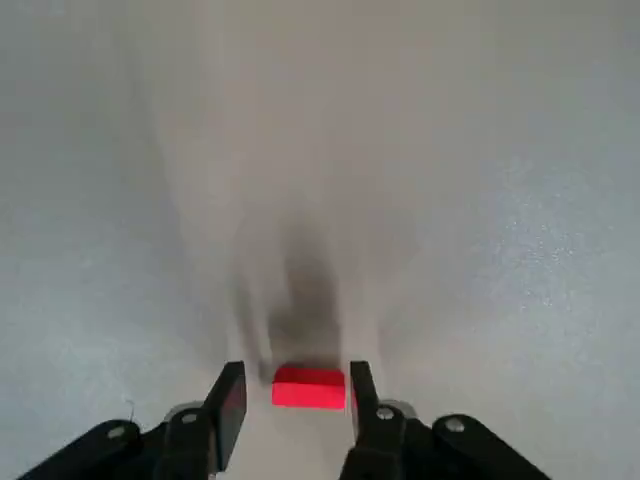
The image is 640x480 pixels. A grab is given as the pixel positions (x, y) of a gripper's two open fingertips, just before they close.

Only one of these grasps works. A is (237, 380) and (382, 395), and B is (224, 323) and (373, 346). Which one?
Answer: A

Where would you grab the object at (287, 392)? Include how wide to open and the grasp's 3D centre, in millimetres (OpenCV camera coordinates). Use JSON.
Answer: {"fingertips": [[309, 415], [310, 348]], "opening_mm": 33, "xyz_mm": [-5, 63, 171]}

